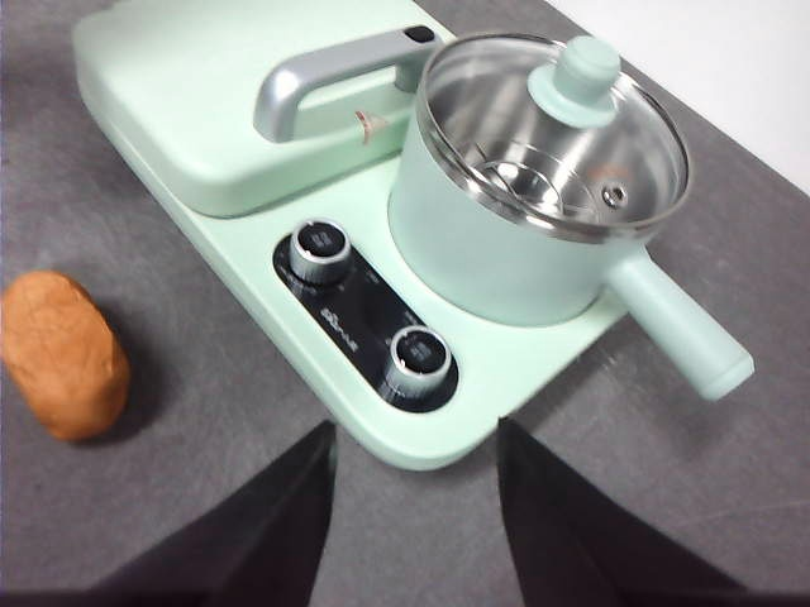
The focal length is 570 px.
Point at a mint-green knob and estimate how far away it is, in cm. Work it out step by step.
Location: (572, 89)
Edges: (559, 57), (611, 120)
Span in the image = sqrt((611 - 559)**2 + (120 - 57)**2) = 82 px
True span ~ 4.3 cm
Distance from the camera = focal length * true span / span in the image = 570 * 4.3 / 82 = 29.9 cm
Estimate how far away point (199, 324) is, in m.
0.353
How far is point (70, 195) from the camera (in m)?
0.384
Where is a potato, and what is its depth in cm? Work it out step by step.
Location: (66, 361)
Edges: (16, 280), (106, 428)
Span in the image = sqrt((106 - 16)**2 + (428 - 280)**2) = 173 px
True span ~ 9.1 cm
Distance from the camera = focal length * true span / span in the image = 570 * 9.1 / 173 = 30.0 cm
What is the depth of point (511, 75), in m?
0.353
